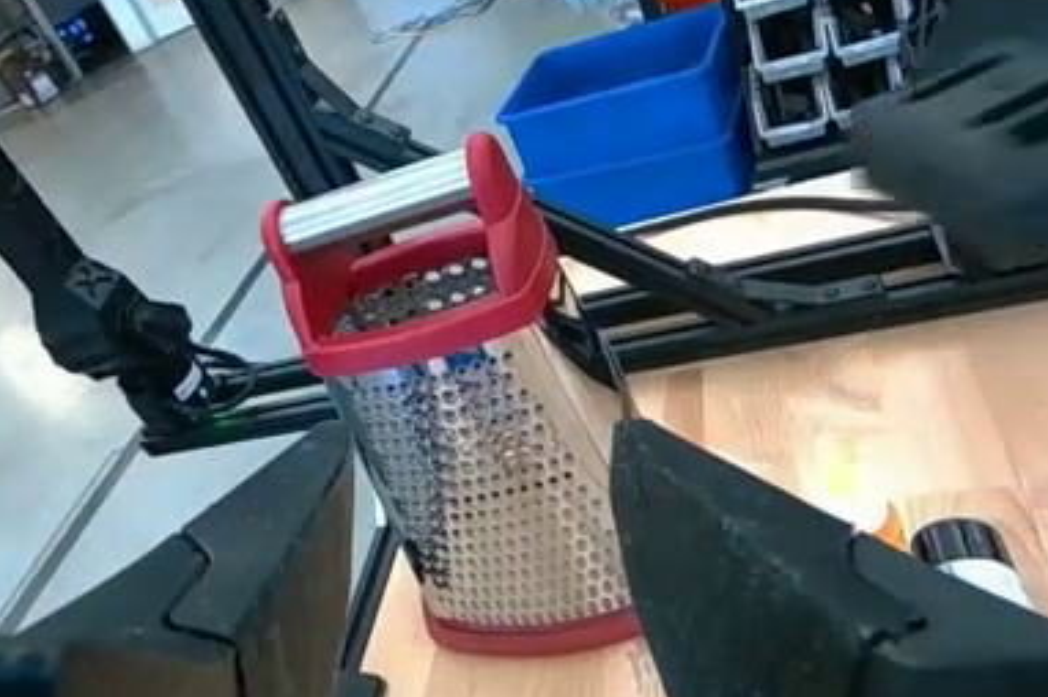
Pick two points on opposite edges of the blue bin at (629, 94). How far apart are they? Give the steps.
Real size ≈ 54.1 cm
Opposite edges: (509, 128), (734, 67)
Size in the image = √((734 - 509)² + (128 - 67)²) = 233 px
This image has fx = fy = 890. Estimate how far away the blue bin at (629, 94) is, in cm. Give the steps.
Depth = focal length · real size / size in the image = 890 · 54.1 / 233 = 206.6 cm
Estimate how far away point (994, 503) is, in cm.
39.6
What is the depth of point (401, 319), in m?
0.41
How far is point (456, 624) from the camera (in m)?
0.46
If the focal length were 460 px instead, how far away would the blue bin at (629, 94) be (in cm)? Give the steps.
Depth = focal length · real size / size in the image = 460 · 54.1 / 233 = 106.8 cm
